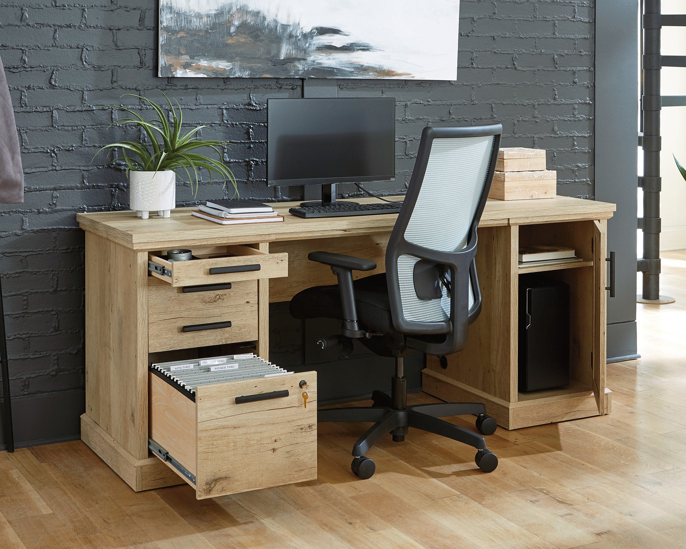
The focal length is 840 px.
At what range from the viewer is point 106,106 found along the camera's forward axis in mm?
2891

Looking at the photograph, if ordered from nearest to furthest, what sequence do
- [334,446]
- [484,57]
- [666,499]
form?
1. [666,499]
2. [334,446]
3. [484,57]

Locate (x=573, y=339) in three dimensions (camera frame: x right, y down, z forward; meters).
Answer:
(0.92, 0.26, 3.33)

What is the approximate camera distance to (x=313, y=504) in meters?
2.44

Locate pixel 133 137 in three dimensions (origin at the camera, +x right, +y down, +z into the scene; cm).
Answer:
(-74, -48, 296)

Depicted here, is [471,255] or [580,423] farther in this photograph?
[580,423]

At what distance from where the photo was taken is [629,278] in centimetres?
398

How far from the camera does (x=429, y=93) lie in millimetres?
3469

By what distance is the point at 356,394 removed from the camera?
3451 millimetres

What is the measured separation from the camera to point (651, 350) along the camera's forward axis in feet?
13.4

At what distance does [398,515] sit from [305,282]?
1.03 metres

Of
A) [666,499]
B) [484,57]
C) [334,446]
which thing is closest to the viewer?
[666,499]

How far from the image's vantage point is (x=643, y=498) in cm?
247

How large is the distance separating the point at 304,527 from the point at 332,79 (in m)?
1.74

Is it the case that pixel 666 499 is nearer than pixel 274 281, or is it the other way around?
pixel 666 499

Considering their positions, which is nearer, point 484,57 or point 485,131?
point 485,131

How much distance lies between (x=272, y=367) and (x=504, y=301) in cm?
102

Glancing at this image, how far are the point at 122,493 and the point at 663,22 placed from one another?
371cm

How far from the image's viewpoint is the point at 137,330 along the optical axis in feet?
8.18

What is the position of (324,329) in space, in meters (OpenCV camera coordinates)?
(-0.07, 0.22, 3.37)

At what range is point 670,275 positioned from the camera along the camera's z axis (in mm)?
5809

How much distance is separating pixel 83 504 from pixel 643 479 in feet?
5.58

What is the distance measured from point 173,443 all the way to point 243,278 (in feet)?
1.70
